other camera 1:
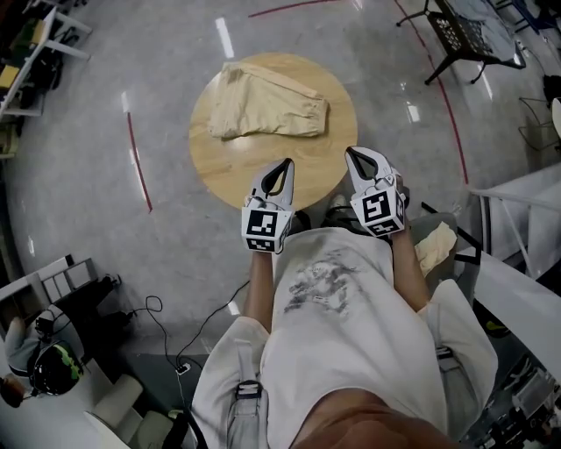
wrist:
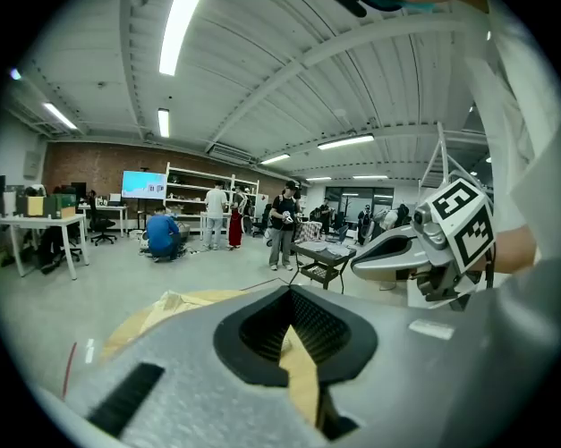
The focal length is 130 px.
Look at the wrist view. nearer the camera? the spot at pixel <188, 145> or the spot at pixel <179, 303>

The spot at pixel <179, 303>

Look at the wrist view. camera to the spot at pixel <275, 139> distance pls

3.25 meters

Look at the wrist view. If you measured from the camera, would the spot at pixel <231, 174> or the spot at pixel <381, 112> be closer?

The spot at pixel <381, 112>

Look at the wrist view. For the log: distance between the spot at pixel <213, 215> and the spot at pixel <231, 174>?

2.64 meters

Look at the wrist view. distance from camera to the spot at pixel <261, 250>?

3.34 meters

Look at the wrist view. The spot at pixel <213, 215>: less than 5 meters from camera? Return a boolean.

True

